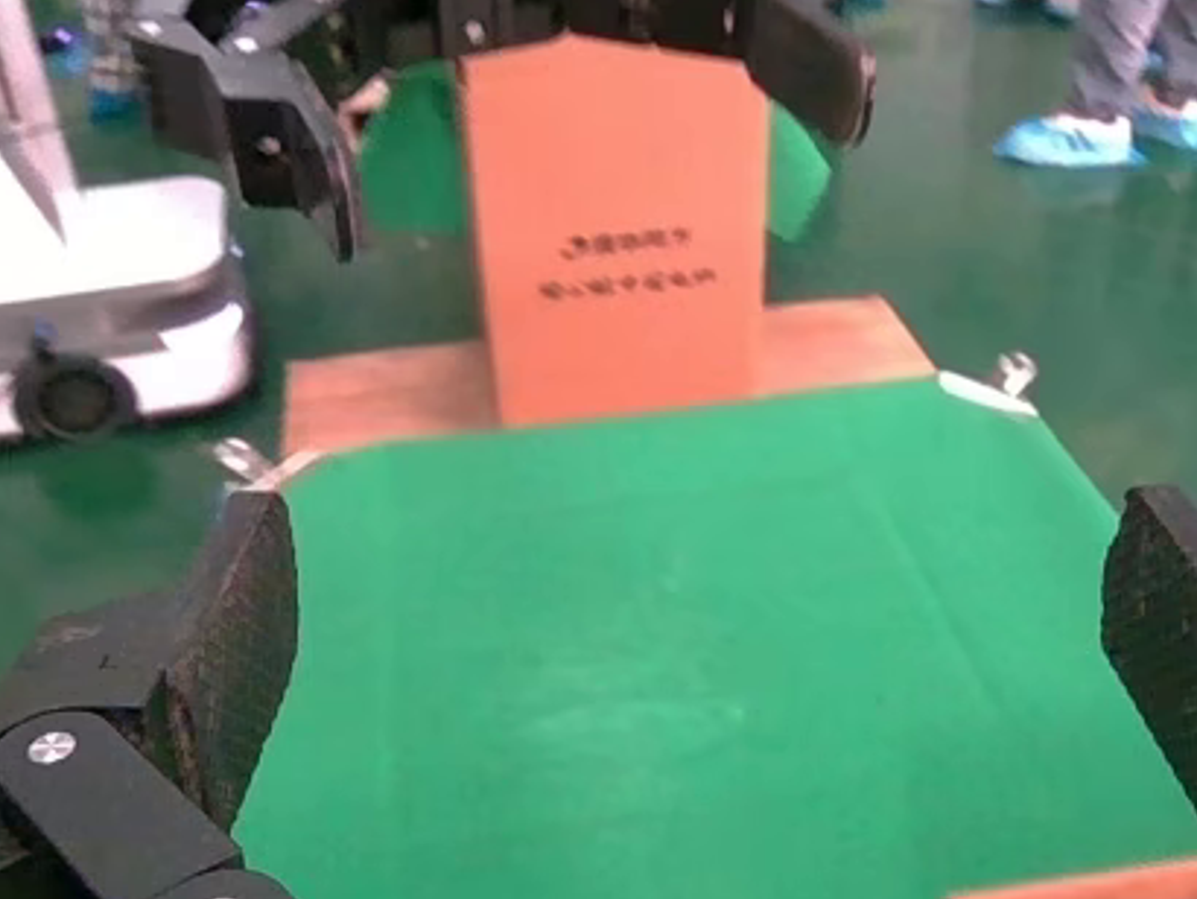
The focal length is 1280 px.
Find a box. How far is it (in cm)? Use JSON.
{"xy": [614, 132], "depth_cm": 157.5}
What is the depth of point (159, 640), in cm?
11.3
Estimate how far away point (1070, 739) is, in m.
0.694
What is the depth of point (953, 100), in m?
3.245
